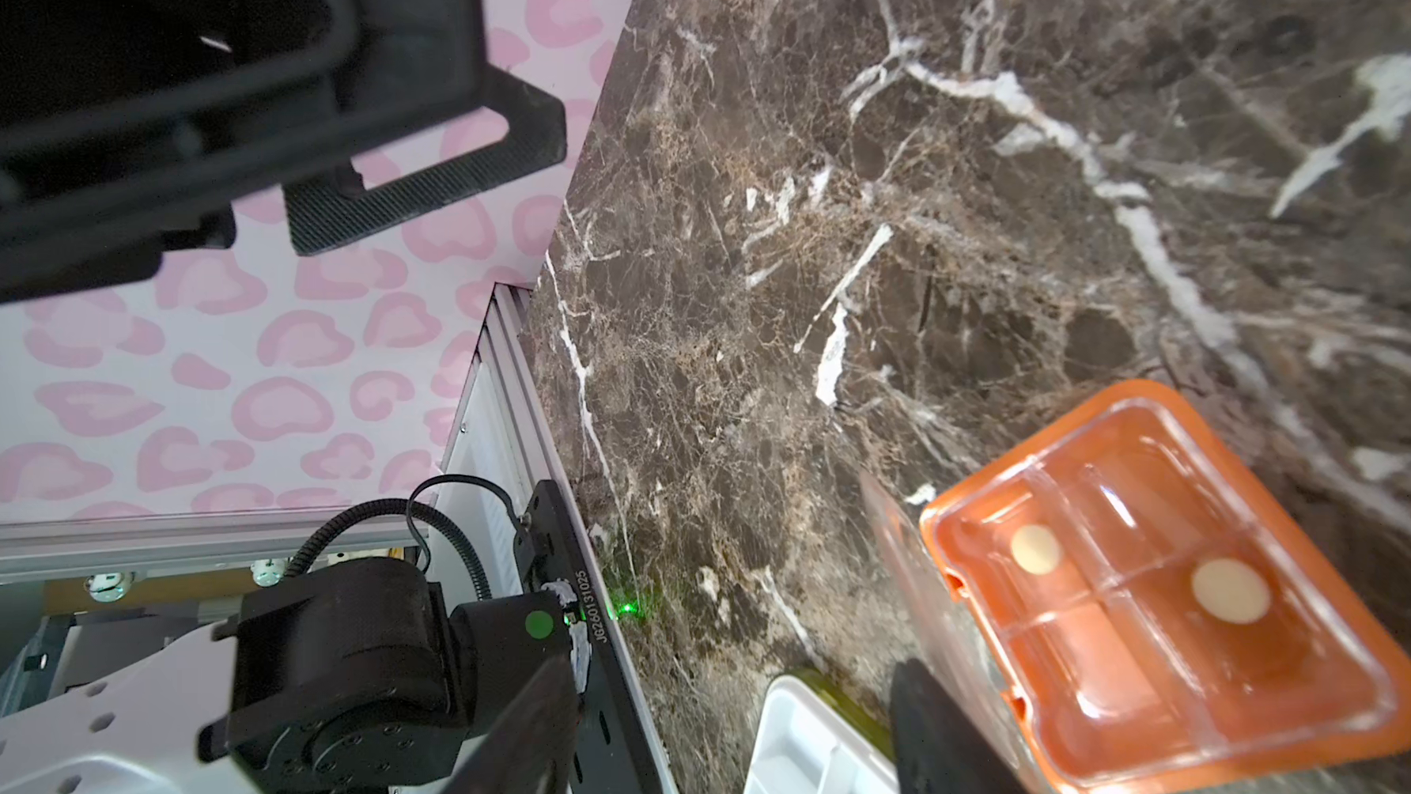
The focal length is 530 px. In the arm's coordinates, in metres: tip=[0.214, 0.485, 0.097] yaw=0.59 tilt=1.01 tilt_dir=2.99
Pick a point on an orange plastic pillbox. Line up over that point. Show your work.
Orange plastic pillbox: pixel (1195, 658)
Where the gripper would land: (966, 608)
Gap right in the picture ≈ 0.052 m
Gap up in the picture ≈ 0.002 m
Picture right, in the arm's axes = (cos(yaw), sin(yaw)) = (cos(0.59), sin(0.59)) = (0.831, 0.556)
Picture up, in the arm's axes = (-sin(yaw), cos(yaw)) = (-0.556, 0.831)
Move = gap right × picture right + gap up × picture up = 0.052 × (0.831, 0.556) + 0.002 × (-0.556, 0.831) = (0.042, 0.031) m
Target = tip + move = (0.214, 0.485) + (0.042, 0.031) = (0.256, 0.516) m
Distance to move = √(0.042² + 0.031²) = 0.052 m
Lined up before moving (within 0.02 m)? 0.052 ≥ 0.02, so no
